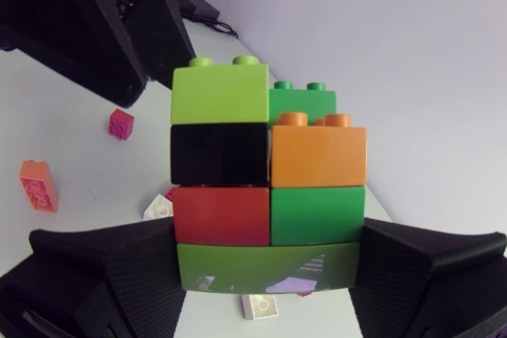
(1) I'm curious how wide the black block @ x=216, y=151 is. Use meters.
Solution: 0.020 meters
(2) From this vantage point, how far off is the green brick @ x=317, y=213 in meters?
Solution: 0.080 meters
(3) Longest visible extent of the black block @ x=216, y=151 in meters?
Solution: 0.033 meters
